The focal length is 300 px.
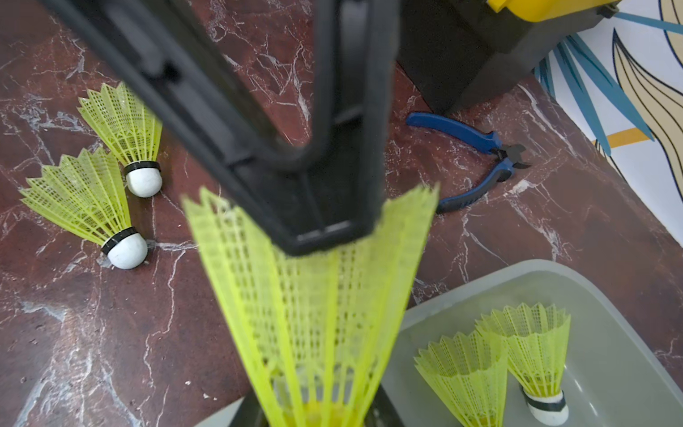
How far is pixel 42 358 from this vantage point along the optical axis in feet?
0.602

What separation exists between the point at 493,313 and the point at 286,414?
0.264 m

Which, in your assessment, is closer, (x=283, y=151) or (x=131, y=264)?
(x=283, y=151)

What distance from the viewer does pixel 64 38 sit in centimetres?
28.3

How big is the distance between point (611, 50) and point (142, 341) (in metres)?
0.609

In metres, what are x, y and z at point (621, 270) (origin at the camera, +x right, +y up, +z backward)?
(0.301, -0.057, -0.359)

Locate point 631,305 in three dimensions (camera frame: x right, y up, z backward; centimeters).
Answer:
(29.7, -8.8, -34.2)

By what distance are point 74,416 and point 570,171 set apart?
536 mm

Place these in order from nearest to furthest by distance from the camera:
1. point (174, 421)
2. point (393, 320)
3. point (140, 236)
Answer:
point (393, 320) < point (174, 421) < point (140, 236)

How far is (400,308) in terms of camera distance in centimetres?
6.8

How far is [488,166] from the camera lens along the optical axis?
0.371m

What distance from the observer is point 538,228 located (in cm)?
35.2

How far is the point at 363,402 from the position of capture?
0.225ft

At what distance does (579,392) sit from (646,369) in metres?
0.054

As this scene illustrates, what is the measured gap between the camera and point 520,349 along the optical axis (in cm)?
23.6

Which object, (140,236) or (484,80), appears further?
(484,80)

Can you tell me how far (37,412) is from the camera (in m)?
0.173

